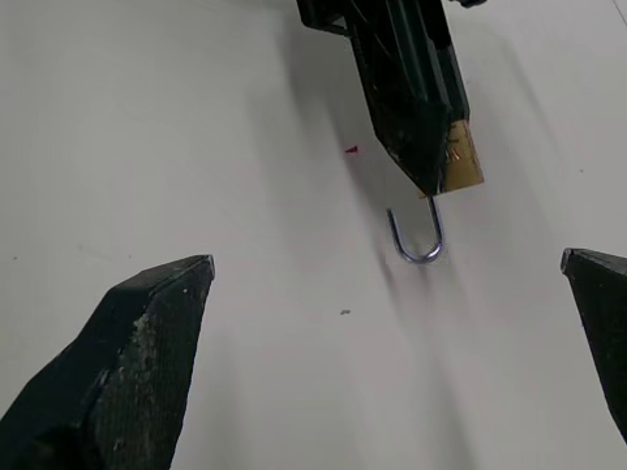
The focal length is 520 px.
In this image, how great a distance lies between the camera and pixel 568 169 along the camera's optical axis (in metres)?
0.260

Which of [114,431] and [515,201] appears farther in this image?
[515,201]

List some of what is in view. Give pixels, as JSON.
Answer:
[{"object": "shackle", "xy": [421, 240]}]

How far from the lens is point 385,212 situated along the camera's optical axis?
0.222 meters

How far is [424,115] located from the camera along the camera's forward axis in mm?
166

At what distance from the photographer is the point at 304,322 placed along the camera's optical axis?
0.194 meters

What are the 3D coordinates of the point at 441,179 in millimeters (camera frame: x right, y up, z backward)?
(44, 19, -175)

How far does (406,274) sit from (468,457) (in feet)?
0.240

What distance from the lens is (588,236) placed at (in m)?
0.245

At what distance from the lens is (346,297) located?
0.663 feet

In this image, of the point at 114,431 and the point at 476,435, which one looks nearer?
the point at 114,431

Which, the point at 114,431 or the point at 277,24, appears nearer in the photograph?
the point at 114,431

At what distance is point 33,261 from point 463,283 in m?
0.165

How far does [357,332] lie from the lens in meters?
0.198

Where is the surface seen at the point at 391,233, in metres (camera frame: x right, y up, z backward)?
(0.034, 0.001, -0.219)

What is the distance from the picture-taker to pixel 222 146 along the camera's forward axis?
21.6 centimetres

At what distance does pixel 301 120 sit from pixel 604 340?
0.170 metres

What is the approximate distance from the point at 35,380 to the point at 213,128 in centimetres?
16.7
